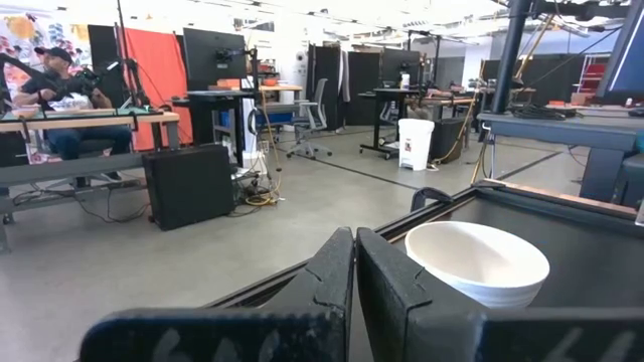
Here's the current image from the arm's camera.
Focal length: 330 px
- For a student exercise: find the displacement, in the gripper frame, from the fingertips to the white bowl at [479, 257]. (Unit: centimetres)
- Head 18.5 centimeters right, 17.3 centimeters down and 25.9 centimeters forward.
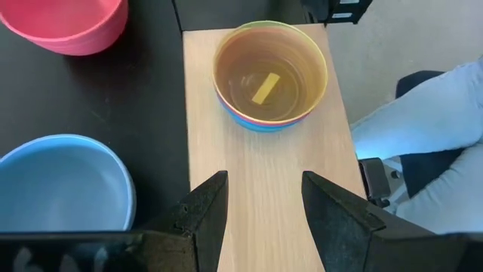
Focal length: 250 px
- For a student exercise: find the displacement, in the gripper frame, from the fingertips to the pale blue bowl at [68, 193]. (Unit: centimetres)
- Head 22.0 centimeters left, 10.4 centimeters down and 15.2 centimeters forward.
